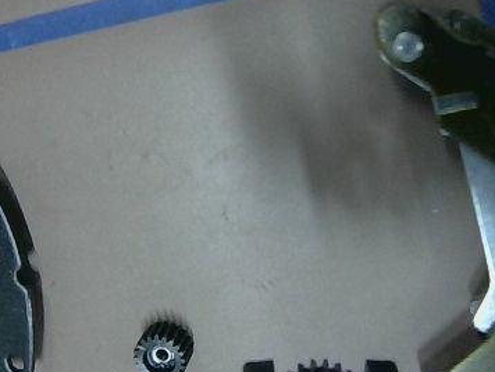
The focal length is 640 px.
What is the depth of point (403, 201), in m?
0.233
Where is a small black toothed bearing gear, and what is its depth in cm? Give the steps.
Position in the image: (164, 347)
Endpoints: (139, 340), (186, 363)
Apparent size = sqrt((186 - 139)^2 + (363 - 340)^2) = 52 px
Actual size ≈ 2.1 cm
Depth = focal length * actual size / apparent size = 640 * 2.1 / 52 = 25.8 cm
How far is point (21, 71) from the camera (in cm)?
24.0
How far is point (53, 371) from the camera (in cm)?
27.3
